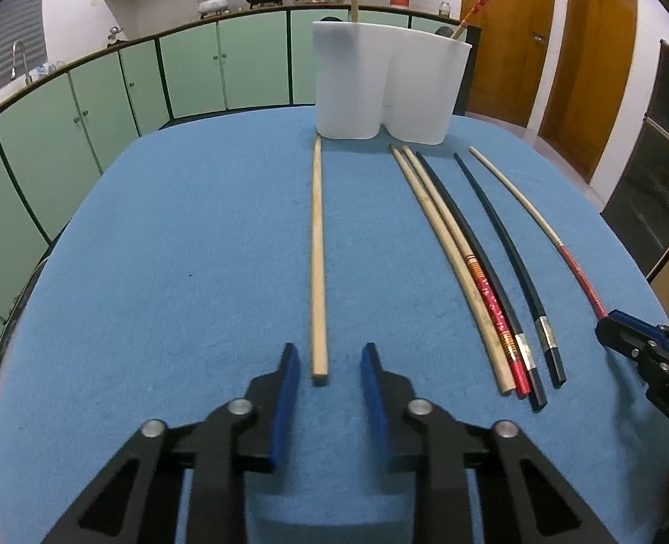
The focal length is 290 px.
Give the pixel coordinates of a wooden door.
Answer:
[565, 44]

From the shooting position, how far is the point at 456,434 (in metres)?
0.07

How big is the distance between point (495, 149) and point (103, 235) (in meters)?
0.42

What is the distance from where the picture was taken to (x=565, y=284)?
0.512 ft

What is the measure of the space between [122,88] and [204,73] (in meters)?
0.59

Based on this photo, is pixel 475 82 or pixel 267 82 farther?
pixel 475 82

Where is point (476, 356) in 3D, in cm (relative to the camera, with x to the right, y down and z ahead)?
(6.8, 4.0, 12.3)

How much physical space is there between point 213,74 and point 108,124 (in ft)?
2.65

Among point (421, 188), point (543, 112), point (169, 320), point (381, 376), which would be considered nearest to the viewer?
point (381, 376)

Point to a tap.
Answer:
(28, 77)

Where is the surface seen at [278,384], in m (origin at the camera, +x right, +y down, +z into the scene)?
(-0.018, 0.037, 0.090)

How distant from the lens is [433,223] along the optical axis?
0.18 metres

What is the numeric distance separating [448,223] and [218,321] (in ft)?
0.50

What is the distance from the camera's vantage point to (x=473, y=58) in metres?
1.36

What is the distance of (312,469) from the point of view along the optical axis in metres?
0.09

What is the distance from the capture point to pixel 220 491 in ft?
0.15

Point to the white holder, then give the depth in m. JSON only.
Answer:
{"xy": [389, 92], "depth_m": 0.240}

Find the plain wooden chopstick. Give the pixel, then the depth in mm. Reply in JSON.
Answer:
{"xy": [318, 257], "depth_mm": 159}

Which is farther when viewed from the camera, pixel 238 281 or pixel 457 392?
pixel 238 281

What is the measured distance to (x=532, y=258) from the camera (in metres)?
0.17

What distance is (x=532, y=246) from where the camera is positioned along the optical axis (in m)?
0.18

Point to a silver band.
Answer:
[524,346]

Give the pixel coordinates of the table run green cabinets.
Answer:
[91, 115]
